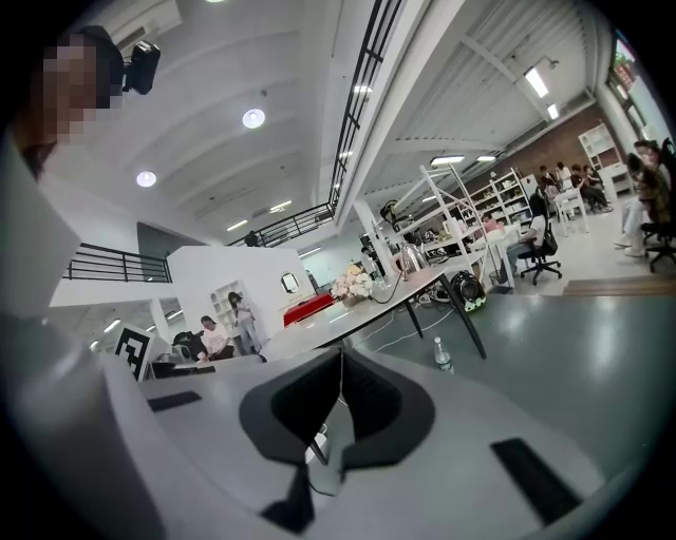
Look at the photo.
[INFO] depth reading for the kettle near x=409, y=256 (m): 0.90
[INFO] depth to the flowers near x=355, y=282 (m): 0.92
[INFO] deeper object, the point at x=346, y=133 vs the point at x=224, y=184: point at x=224, y=184
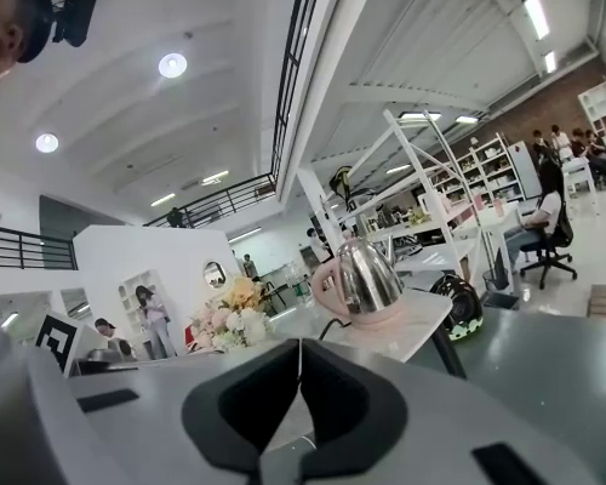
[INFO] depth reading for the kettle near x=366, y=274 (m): 0.42
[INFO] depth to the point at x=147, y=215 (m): 7.12
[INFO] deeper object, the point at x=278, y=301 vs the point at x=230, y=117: point at x=230, y=117
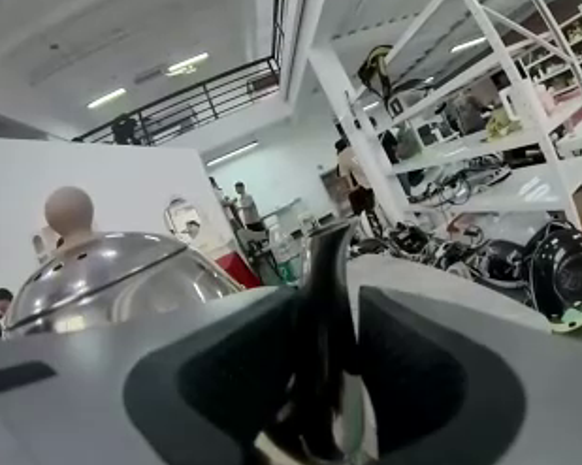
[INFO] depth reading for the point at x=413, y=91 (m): 2.05
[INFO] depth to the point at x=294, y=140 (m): 6.09
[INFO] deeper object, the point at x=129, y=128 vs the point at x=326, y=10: point at x=129, y=128
